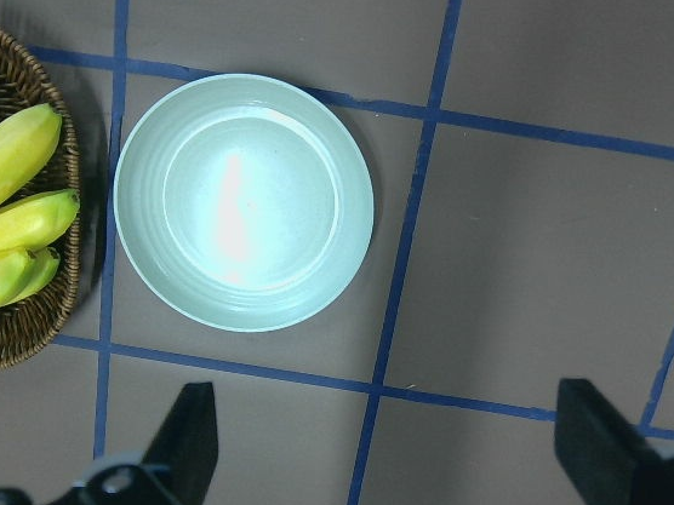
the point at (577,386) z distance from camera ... 13.6cm
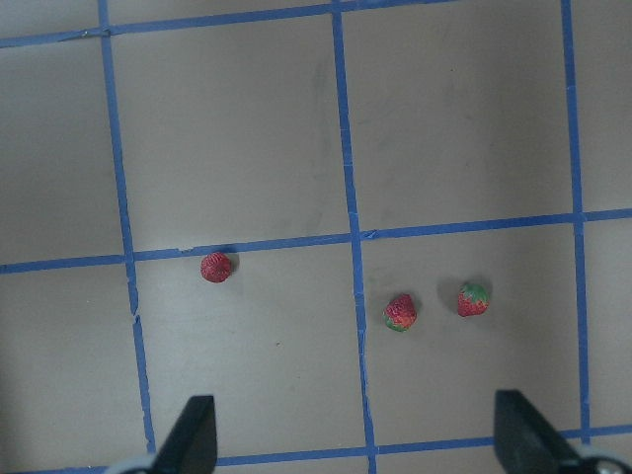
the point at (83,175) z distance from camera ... 48.5cm
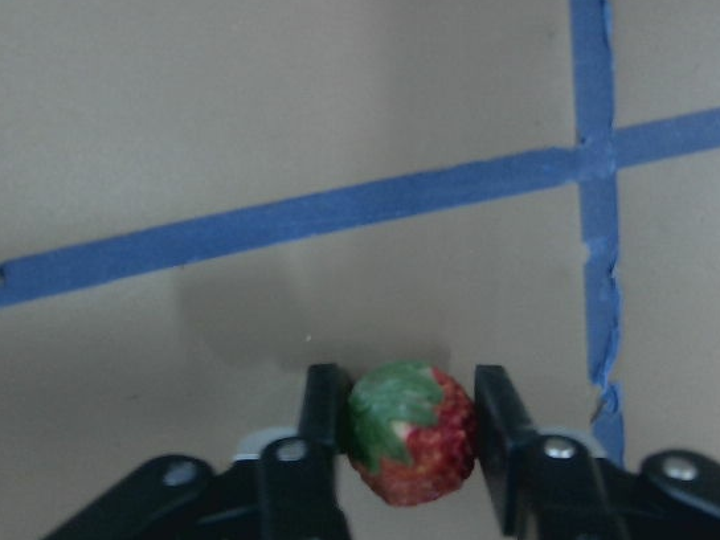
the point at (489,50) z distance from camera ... 13.4cm
